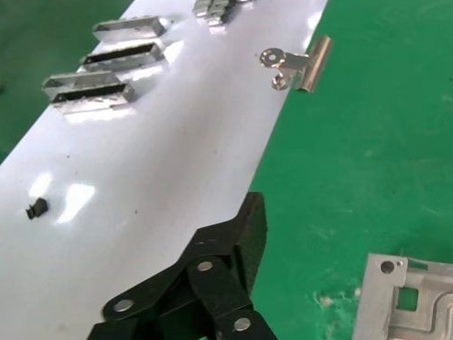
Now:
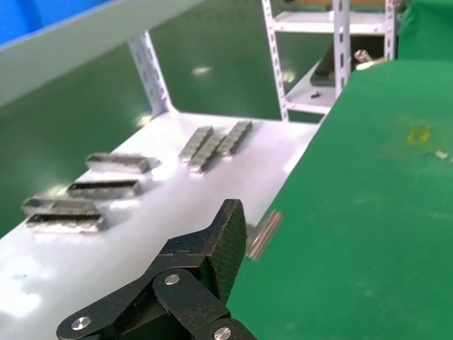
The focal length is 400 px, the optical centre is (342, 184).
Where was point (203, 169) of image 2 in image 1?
[223, 20]
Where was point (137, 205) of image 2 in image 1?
[161, 70]
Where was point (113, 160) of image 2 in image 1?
[123, 27]
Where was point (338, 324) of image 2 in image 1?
[426, 144]
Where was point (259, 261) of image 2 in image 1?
[315, 91]
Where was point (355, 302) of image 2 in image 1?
[442, 119]
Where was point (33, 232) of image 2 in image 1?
[62, 113]
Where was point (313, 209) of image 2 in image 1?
[368, 26]
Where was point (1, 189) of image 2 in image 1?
[28, 98]
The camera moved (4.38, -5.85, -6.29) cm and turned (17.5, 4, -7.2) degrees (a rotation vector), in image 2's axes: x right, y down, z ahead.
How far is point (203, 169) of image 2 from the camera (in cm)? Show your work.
In image 1: (223, 20)
Lens distortion: small
Without the rotation = (223, 20) rotated by (-17.5, -4, 7.2) degrees = (215, 134)
Shift in y = 134 − 169 = -35 px
Pixels from centre = 134 − 184 = -50 px
Depth = (focal length × move down − pixels from centre × move ahead) / shift = (400 × (-5.85) − (-50) × (-6.29)) / (-35) = (-2340 − 314.5) / (-35) = -2654.5 / (-35) = 75.8 cm
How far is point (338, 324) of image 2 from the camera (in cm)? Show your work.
In image 1: (426, 144)
Lens distortion: small
Without the rotation = (426, 144) rotated by (-17.5, -4, 7.2) degrees = (395, 276)
Shift in x = 395 − 338 = 57 px
Pixels from centre = 395 − 342 = 53 px
Depth = (focal length × move right − pixels from centre × move ahead) / shift = (400 × 4.38 − 53 × (-6.29)) / 57 = (1752 − (-333.37)) / 57 = 2085.37 / 57 = 36.6 cm
